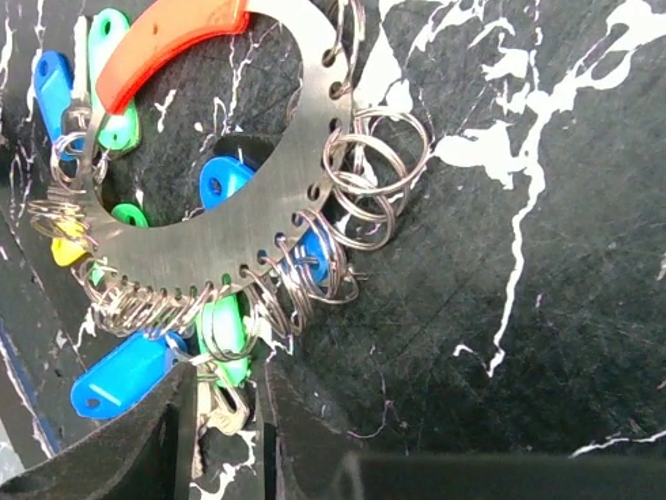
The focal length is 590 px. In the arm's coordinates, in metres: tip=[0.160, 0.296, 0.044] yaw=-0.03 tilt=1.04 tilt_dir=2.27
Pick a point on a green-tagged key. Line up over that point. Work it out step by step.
Green-tagged key: pixel (223, 329)
Where the gripper would land: (302, 354)
Error right in the image: about -0.029 m
Error up in the image: about 0.003 m
Image right, in the arm's axes = (cos(yaw), sin(yaw)) = (cos(-0.03), sin(-0.03)) = (1.000, -0.030)
Image up, in the arm's axes = (-sin(yaw), cos(yaw)) = (0.030, 1.000)
Move = error right * image right + error up * image up = -0.029 * (1.000, -0.030) + 0.003 * (0.030, 1.000) = (-0.029, 0.004) m
New position = tip + move = (0.160, 0.296) + (-0.029, 0.004) = (0.131, 0.300) m
Length of the move = sqrt((-0.029)^2 + 0.004^2) = 0.029 m
Lined up already (within 0.02 m)? 0.029 >= 0.02, so no
